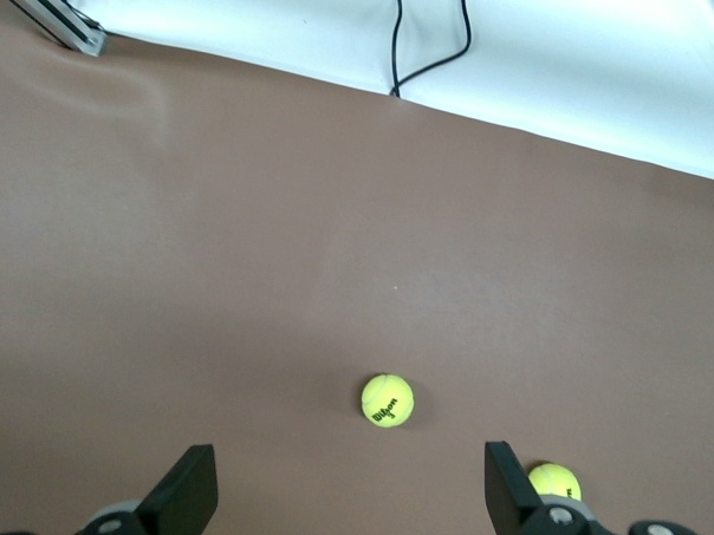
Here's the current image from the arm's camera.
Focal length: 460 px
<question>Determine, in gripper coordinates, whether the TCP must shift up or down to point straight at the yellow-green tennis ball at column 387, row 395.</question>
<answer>down</answer>
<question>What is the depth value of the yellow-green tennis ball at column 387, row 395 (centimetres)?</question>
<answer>approx. 59.6 cm</answer>
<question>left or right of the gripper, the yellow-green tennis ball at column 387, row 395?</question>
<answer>right</answer>
